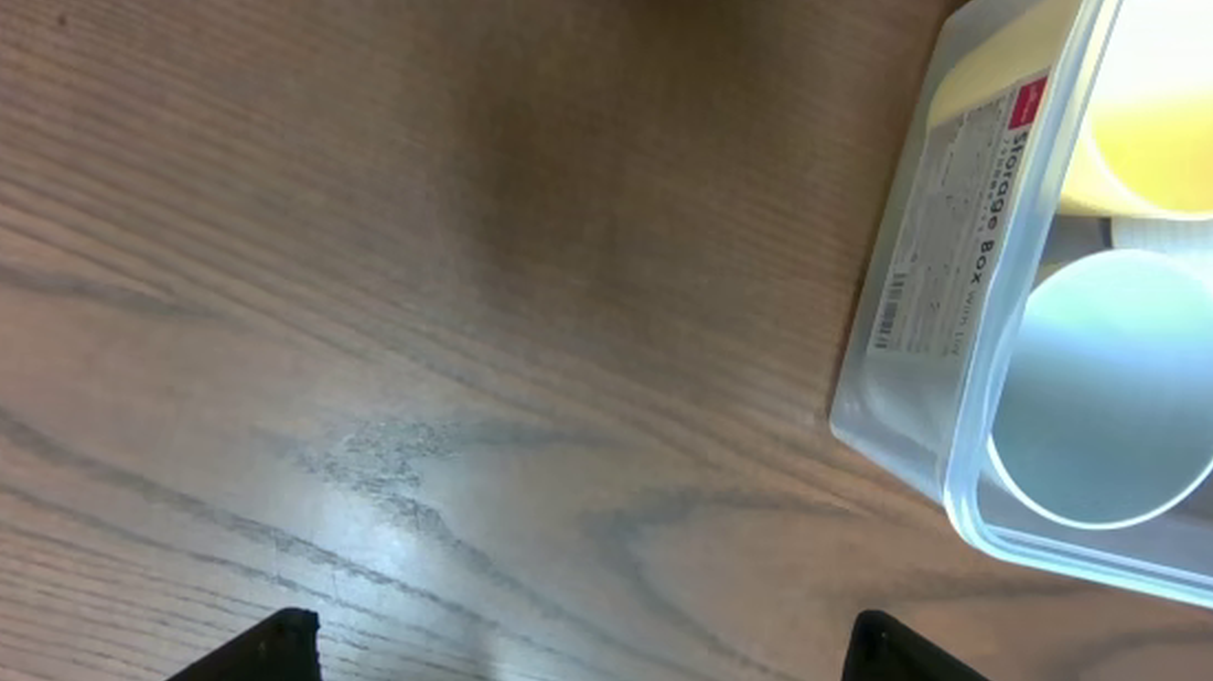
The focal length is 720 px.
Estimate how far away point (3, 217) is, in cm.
23.5
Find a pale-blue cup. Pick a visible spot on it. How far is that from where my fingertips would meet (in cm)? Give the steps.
Where the fingertips would meet: at (565, 649), depth ~ 9.5 cm
Pale-blue cup: at (1117, 382), depth ~ 22.1 cm
Forward = object depth - fingertip depth = 22.1 - 9.5 = 12.6 cm
Right of the fingertips ~ 17.1 cm
Down from the fingertips ~ -3.8 cm
Straight-line distance = sqrt(forward**2 + right**2 + down**2) = sqrt(12.6**2 + 17.1**2 + (-3.8)**2) = 21.6 cm
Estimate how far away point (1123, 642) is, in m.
0.305
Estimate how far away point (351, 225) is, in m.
0.248
